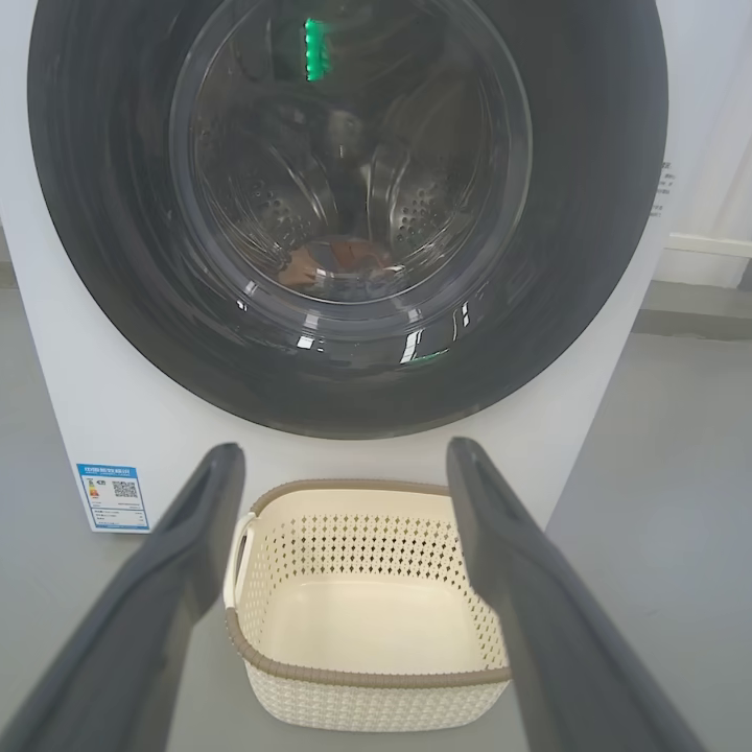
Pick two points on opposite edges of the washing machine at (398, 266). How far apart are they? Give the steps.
Real size ~ 56.7 cm
Endpoints: (15, 266), (654, 266)
Apparent size = 654 - 15 = 639 px
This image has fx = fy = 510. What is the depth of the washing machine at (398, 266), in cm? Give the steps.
Depth = focal length * real size / apparent size = 510 * 56.7 / 639 = 45.3 cm
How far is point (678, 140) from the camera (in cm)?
40.7
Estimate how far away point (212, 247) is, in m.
0.451
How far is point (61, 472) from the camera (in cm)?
69.4
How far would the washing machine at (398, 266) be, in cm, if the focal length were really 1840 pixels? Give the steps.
Depth = focal length * real size / apparent size = 1840 * 56.7 / 639 = 163.3 cm
